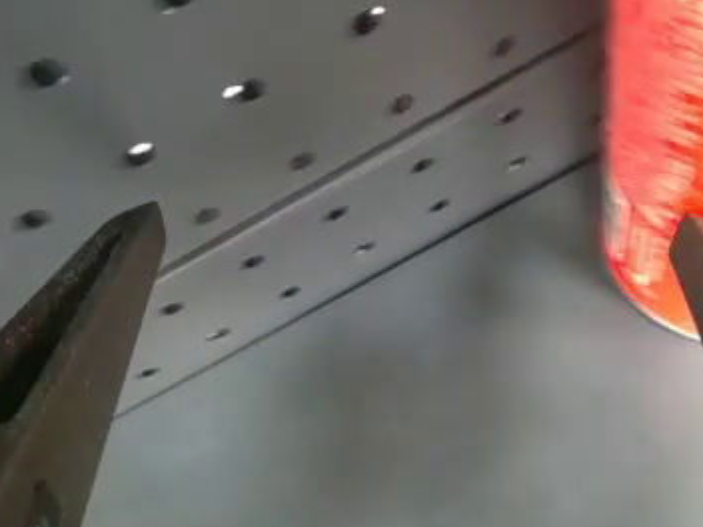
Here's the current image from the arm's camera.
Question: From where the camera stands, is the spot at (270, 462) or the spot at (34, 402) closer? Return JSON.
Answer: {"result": "spot at (34, 402)"}

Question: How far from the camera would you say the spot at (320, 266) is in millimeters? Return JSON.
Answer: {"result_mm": 184}

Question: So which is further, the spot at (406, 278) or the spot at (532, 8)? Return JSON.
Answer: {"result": "spot at (406, 278)"}

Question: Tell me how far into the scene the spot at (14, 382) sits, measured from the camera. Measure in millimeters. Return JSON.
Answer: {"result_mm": 87}

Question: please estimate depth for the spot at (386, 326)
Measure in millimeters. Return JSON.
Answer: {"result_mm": 196}

